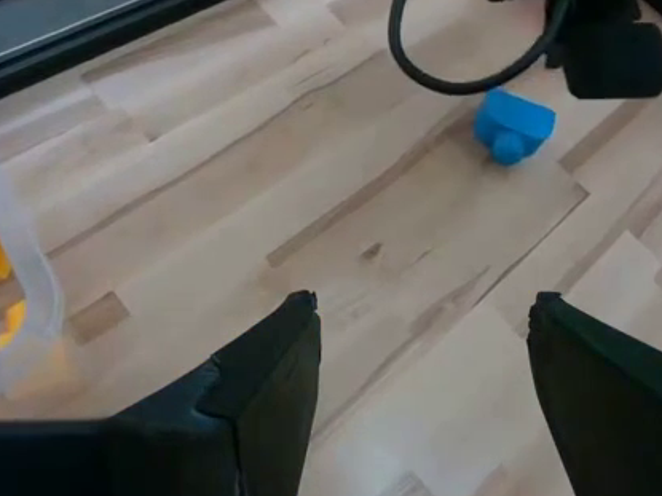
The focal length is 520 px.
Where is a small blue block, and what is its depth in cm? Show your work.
Pixel: (514, 123)
Edges: (475, 116), (542, 143)
Apparent span = √((542 - 475)² + (143 - 116)²) = 72 px
Physical span ≈ 6.1 cm
Distance from the camera = focal length × physical span / apparent span = 520 × 6.1 / 72 = 44.1 cm
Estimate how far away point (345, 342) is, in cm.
37.1
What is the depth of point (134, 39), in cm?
44.5
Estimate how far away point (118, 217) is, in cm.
37.7
